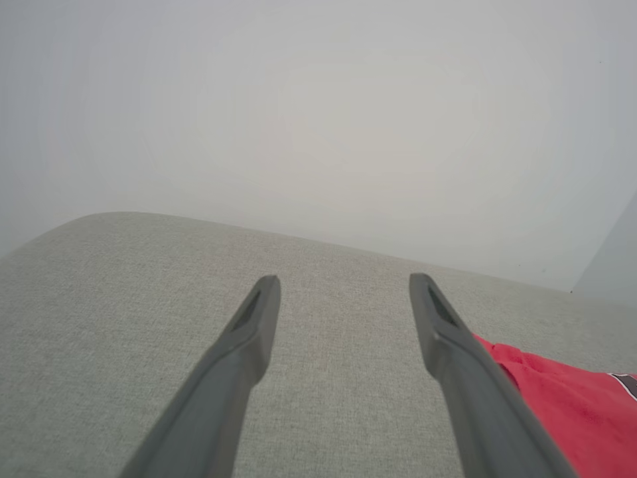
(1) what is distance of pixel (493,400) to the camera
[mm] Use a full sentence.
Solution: The range from the camera to pixel (493,400) is 60 mm.
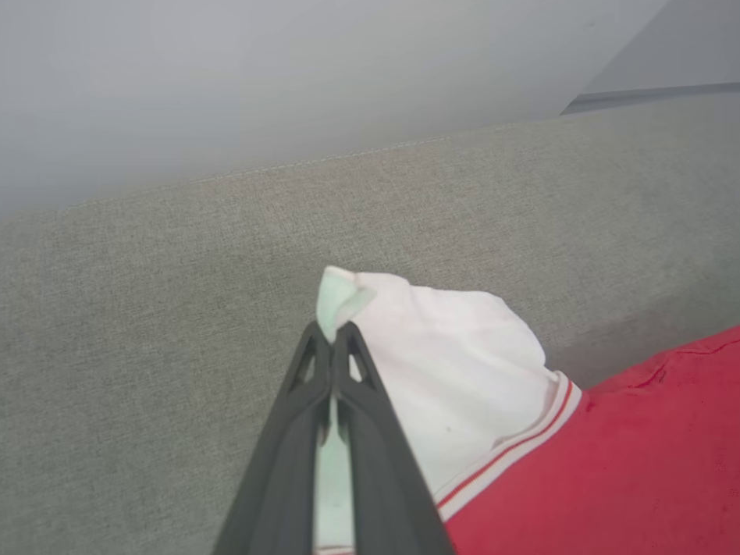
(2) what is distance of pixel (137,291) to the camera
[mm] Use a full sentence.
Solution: The range from the camera to pixel (137,291) is 200 mm.
